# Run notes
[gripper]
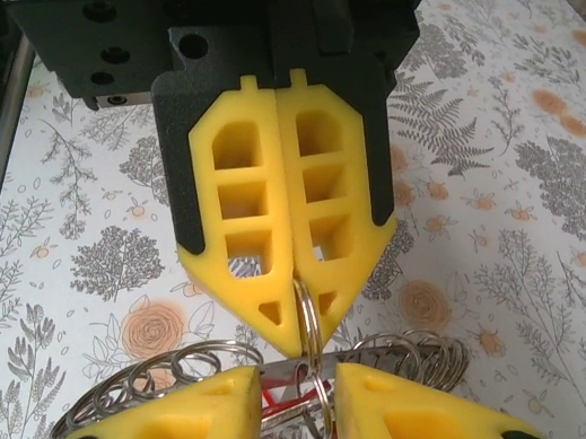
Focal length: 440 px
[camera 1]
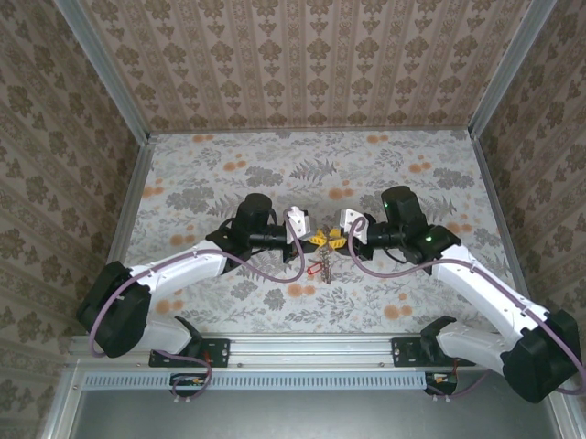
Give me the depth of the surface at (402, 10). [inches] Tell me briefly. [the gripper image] The camera is 5.0in from the surface at (402, 10).
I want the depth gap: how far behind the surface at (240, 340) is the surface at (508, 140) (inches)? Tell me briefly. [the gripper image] by 6.2in
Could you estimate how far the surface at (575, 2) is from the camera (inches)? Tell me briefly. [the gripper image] Estimated at 26.4in.
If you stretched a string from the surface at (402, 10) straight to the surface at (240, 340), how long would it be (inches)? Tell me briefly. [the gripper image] That's roughly 9.1in.
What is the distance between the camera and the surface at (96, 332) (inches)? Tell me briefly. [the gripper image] Looks like 11.3in.
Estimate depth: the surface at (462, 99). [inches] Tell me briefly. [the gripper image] 18.9in from the camera.
